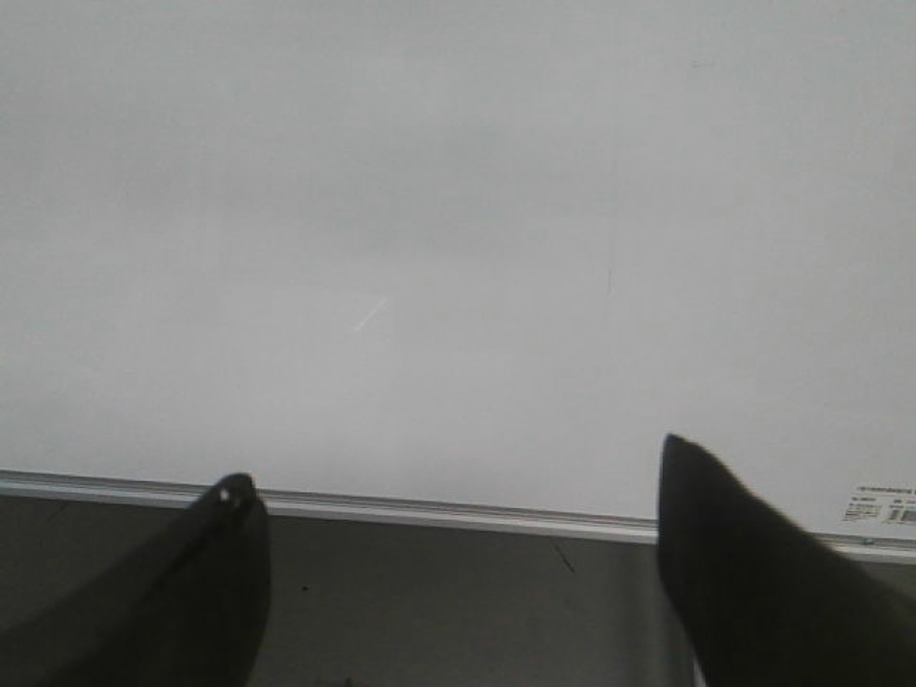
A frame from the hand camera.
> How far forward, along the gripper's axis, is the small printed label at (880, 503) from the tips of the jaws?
about 23.5 centimeters
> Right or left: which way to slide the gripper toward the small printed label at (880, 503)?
right
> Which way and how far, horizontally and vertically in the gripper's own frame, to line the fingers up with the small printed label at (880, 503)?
right by 22.9 centimeters, down by 15.6 centimeters
